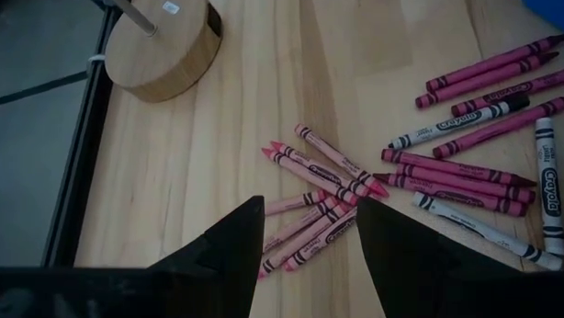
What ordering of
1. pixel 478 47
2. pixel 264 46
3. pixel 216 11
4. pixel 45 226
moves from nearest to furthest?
1. pixel 478 47
2. pixel 264 46
3. pixel 216 11
4. pixel 45 226

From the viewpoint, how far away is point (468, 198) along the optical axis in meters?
0.186

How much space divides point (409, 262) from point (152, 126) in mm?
312

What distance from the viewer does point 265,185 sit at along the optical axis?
250 mm

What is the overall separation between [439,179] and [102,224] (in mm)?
313

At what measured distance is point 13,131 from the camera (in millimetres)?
2056

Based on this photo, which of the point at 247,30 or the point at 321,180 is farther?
the point at 247,30

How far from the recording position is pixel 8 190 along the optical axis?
185.8 cm

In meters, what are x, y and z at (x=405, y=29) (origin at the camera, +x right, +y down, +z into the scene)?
(0.104, -0.109, 0.248)

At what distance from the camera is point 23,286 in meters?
0.034

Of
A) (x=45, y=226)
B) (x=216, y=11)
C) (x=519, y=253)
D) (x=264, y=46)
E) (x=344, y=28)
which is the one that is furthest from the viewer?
(x=45, y=226)

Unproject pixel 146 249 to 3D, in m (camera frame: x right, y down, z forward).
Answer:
(-0.125, 0.083, 0.274)

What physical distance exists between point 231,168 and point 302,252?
0.325ft

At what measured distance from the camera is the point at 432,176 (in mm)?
198

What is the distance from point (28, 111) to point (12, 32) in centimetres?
107.4

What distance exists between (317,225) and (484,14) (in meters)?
0.209

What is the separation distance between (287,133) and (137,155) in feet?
0.562

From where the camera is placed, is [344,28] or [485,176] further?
[344,28]

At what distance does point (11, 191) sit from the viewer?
6.042 ft

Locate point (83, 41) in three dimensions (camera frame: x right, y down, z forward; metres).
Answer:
(-1.399, -0.824, 2.093)

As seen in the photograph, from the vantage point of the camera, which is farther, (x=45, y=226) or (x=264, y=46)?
(x=45, y=226)

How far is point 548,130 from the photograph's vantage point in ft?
0.592

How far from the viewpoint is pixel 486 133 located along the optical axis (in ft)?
0.638
